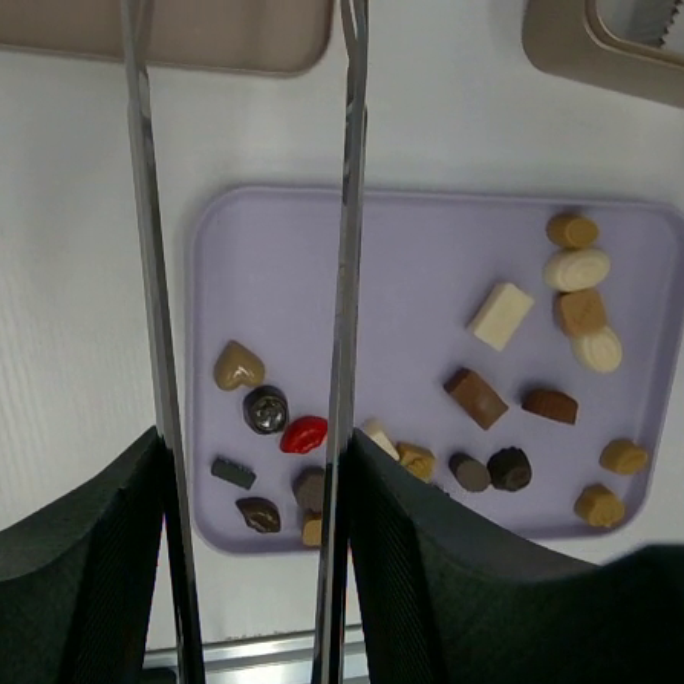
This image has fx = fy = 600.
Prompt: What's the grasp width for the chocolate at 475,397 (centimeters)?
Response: 2.2 centimeters

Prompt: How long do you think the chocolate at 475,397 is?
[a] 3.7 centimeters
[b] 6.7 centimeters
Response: a

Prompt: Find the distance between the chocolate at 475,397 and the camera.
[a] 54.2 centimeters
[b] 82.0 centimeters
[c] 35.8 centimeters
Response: c

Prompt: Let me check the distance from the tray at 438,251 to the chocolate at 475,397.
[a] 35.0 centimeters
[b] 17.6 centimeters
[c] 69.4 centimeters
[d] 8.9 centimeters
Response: d

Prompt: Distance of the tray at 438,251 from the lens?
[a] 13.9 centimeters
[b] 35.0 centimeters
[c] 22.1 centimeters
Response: b

